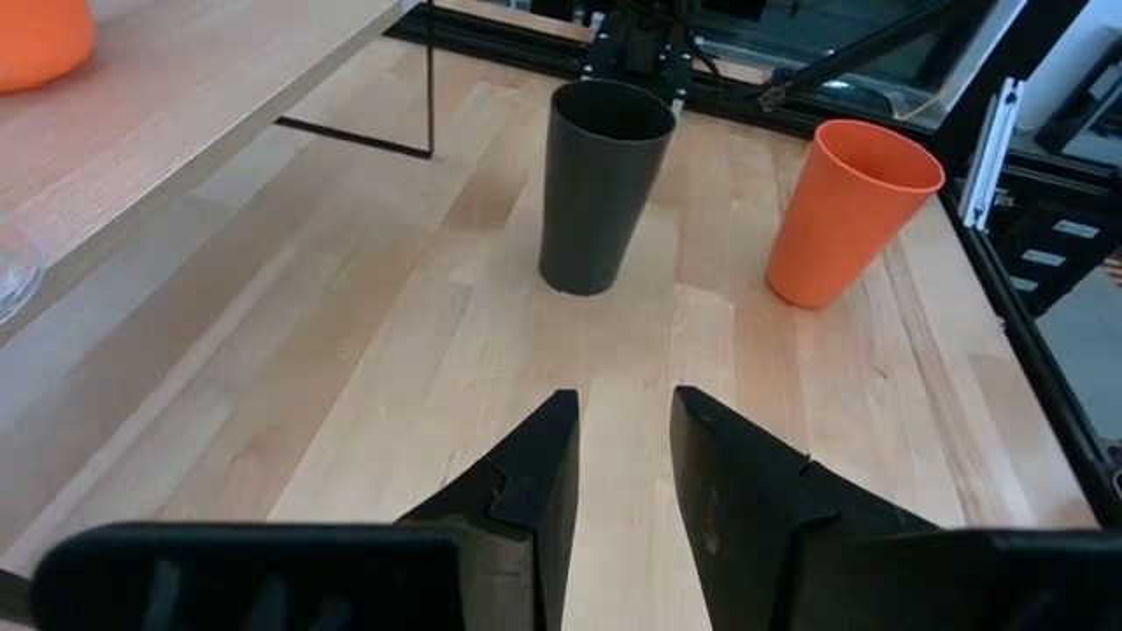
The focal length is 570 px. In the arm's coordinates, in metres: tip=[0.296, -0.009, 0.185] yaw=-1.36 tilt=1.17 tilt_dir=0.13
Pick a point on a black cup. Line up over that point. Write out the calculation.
Black cup: pixel (609, 120)
Spot straight below the gripper: below the image
Error right in the image ≈ 0.030 m
Error up in the image ≈ 0.298 m
Image right, in the arm's axes = (cos(yaw), sin(yaw)) = (cos(-1.36), sin(-1.36)) = (0.209, -0.978)
Image up, in the arm's axes = (-sin(yaw), cos(yaw)) = (0.978, 0.209)
Move = error right × image right + error up × image up = 0.030 × (0.209, -0.978) + 0.298 × (0.978, 0.209) = (0.298, 0.033) m
Goal = tip + move = (0.296, -0.009) + (0.298, 0.033) = (0.594, 0.024) m
Length of the move = √(0.298² + 0.033²) = 0.300 m
Lined up to begin with (within 0.02 m)? 0.300 ≥ 0.02, so no
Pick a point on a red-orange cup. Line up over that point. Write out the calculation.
Red-orange cup: pixel (859, 191)
Spot straight below the gripper: below the image
Error right in the image ≈ 0.189 m
Error up in the image ≈ 0.249 m
Image right, in the arm's axes = (cos(yaw), sin(yaw)) = (cos(-1.36), sin(-1.36)) = (0.209, -0.978)
Image up, in the arm's axes = (-sin(yaw), cos(yaw)) = (0.978, 0.209)
Move = error right × image right + error up × image up = 0.189 × (0.209, -0.978) + 0.249 × (0.978, 0.209) = (0.283, -0.133) m
Goal = tip + move = (0.296, -0.009) + (0.283, -0.133) = (0.579, -0.142) m
Length of the move = √(0.283² + (-0.133)²) = 0.313 m
Lined up to begin with (within 0.02 m)? 0.313 ≥ 0.02, so no
